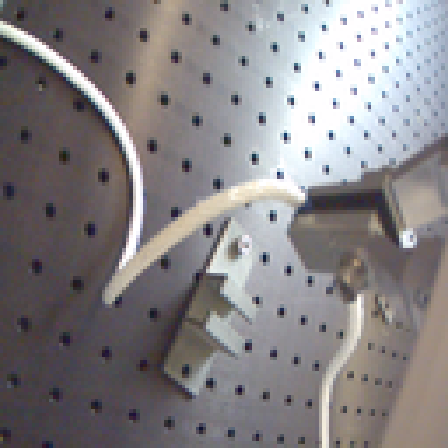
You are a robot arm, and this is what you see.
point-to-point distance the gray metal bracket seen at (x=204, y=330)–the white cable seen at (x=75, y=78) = 0.132 m
